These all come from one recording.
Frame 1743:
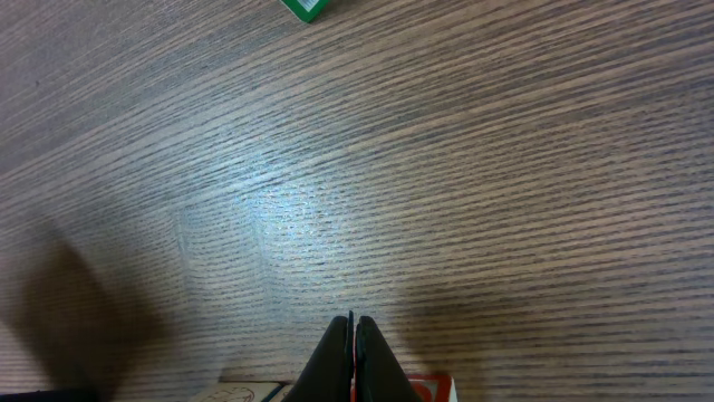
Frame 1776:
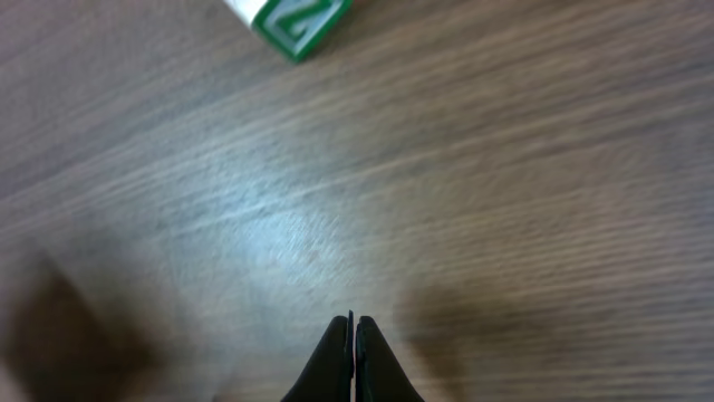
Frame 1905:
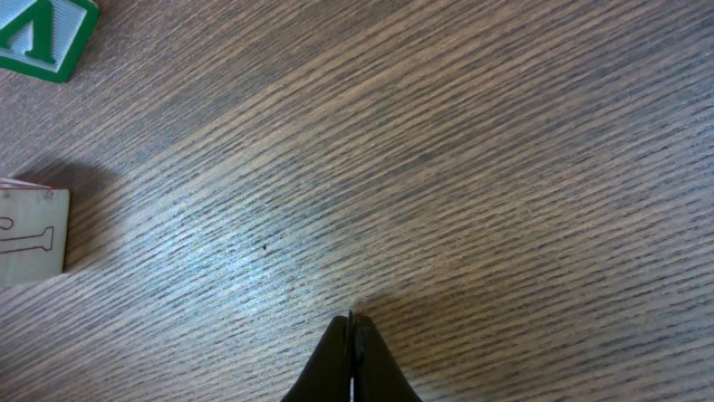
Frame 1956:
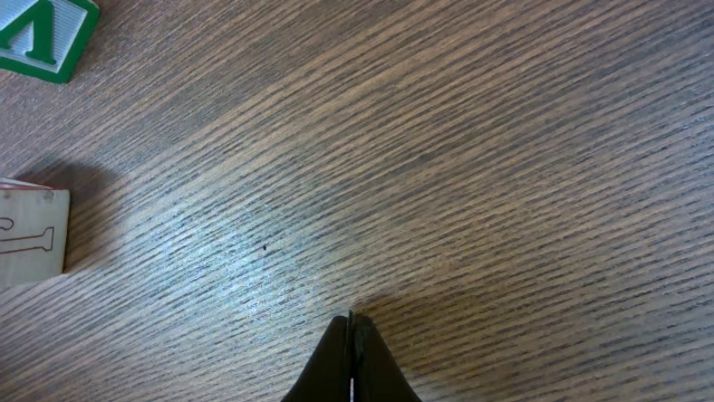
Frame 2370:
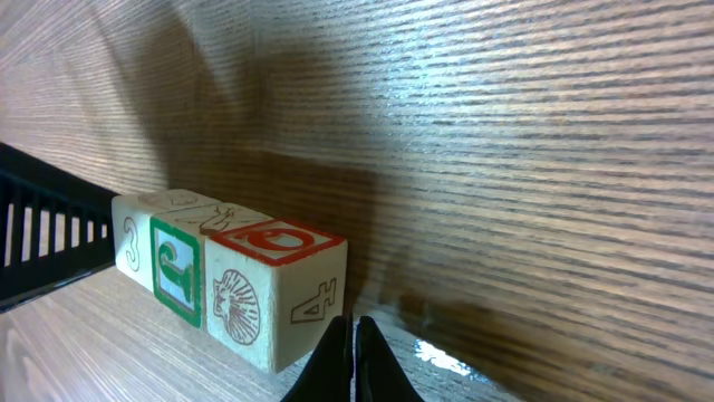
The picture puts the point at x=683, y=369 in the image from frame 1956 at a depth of 87 mm.
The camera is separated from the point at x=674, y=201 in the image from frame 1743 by 93 mm.
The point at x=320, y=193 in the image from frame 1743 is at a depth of 125 mm.
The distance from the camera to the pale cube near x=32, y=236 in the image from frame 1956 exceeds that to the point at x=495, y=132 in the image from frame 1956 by 20 mm.
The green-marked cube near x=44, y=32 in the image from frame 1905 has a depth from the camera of 120 mm.
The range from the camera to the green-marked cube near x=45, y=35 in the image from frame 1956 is 120 mm.
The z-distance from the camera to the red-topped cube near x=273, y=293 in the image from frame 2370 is 85 mm.
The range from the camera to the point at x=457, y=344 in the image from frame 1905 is 99 mm.
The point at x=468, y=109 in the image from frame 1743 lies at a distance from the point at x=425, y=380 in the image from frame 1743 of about 85 mm.
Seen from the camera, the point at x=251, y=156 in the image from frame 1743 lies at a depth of 134 mm.
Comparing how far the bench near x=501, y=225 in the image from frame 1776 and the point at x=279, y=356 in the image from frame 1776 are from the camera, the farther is the point at x=279, y=356 in the image from frame 1776.
